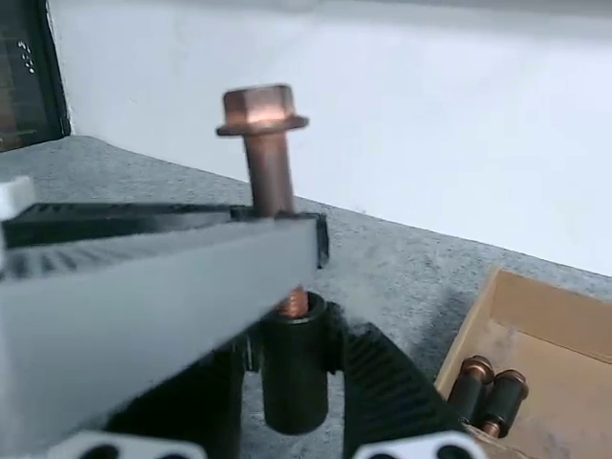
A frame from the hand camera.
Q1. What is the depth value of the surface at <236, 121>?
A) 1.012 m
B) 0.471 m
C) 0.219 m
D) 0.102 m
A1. D)

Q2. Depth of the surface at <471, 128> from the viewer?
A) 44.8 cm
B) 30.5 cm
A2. A)

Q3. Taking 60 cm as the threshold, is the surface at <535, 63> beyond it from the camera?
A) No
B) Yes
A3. A)

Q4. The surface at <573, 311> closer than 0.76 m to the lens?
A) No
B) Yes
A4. B)

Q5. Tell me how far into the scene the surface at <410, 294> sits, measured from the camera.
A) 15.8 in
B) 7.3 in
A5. A)

